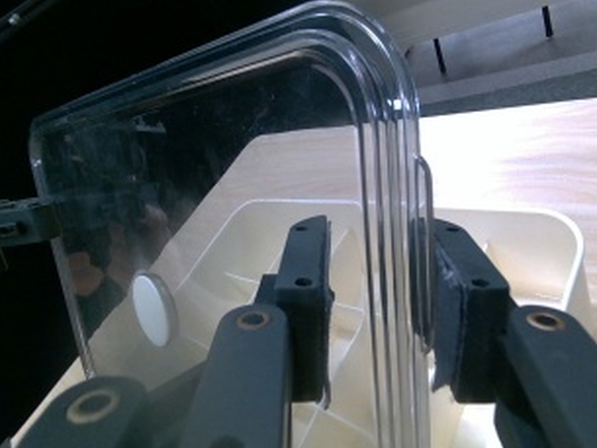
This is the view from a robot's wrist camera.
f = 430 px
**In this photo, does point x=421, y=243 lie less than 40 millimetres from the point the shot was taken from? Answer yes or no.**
No.

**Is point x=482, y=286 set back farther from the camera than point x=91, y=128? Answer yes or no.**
No.

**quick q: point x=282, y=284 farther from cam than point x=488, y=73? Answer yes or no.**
No.

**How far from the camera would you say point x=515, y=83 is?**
About 1385 millimetres.

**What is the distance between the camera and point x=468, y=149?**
About 382 millimetres.

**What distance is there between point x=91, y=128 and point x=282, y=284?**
About 235 millimetres.

